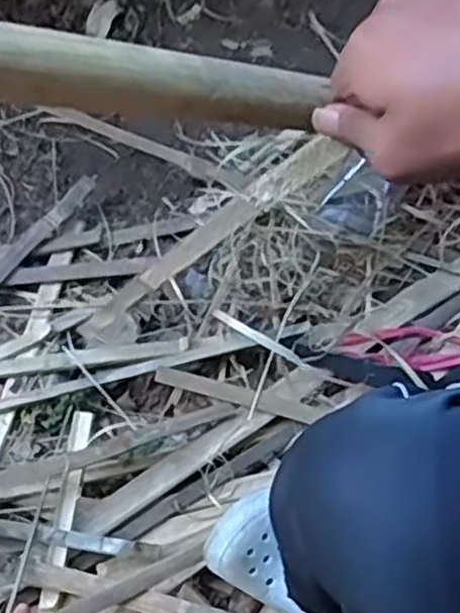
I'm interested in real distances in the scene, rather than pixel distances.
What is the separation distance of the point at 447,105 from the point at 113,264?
0.627 metres

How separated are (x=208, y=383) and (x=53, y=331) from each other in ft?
0.643

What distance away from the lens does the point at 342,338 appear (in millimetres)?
864

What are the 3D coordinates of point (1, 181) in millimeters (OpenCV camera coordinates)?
(-290, -150, 1007)

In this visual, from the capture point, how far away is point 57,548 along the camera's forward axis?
0.737 meters

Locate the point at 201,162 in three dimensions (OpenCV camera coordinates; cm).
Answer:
(-3.6, -16.7, 99.2)

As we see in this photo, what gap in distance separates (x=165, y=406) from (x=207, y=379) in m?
0.069

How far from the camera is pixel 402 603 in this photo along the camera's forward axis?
1.018ft

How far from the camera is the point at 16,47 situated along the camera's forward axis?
1.761 feet

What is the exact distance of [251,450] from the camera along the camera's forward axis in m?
0.825

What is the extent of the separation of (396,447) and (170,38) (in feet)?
2.946

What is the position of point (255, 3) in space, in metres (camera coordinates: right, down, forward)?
(0.031, -0.387, 1.126)

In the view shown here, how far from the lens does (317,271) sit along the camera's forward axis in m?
0.905

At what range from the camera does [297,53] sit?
3.678 ft

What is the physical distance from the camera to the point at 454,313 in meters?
0.883

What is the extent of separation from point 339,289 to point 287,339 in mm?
87

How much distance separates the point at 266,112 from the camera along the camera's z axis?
65.8cm
